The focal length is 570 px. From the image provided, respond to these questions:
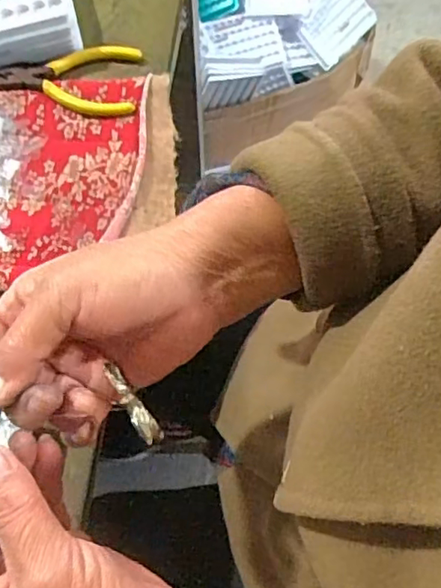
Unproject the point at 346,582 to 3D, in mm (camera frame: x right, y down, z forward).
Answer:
(52, 120, 232)

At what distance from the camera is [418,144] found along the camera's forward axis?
28.8 cm

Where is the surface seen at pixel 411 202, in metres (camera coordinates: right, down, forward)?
(0.094, -0.044, 0.282)

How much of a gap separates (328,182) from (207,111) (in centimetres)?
67.1

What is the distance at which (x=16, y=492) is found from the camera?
21.7 centimetres

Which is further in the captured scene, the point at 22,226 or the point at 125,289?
the point at 22,226

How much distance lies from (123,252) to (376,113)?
5.98 inches

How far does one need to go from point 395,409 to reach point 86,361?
0.15 m

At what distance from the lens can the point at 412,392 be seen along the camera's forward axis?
20.3 centimetres

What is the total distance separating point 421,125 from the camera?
28.9 cm

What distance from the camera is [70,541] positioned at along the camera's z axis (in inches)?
8.36

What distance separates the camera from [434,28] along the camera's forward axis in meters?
1.34

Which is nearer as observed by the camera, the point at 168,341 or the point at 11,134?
the point at 168,341

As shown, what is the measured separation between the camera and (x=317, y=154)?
0.896ft

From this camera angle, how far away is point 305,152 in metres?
0.28

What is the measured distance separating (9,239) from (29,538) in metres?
0.23

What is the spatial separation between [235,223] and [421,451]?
126 mm

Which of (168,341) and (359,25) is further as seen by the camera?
(359,25)

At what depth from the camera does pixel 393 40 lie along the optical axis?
1281mm

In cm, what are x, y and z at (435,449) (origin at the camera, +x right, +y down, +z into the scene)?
(7.7, 5.7, 20.3)

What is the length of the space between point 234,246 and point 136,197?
15.3 centimetres

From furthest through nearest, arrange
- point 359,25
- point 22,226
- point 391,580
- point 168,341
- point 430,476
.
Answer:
point 359,25 → point 22,226 → point 168,341 → point 391,580 → point 430,476

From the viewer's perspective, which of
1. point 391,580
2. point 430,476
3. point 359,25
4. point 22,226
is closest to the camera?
point 430,476
